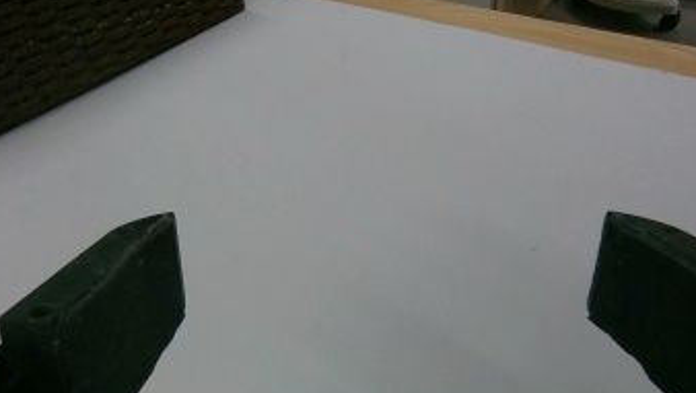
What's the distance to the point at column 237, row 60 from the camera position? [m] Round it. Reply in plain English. Somewhere near 0.44 meters.
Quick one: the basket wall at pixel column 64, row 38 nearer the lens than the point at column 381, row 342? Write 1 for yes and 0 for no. 0
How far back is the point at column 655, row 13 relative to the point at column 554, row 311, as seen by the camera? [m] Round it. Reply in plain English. 1.31 meters behind.
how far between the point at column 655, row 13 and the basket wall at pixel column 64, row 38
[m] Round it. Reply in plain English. About 1.79 meters.
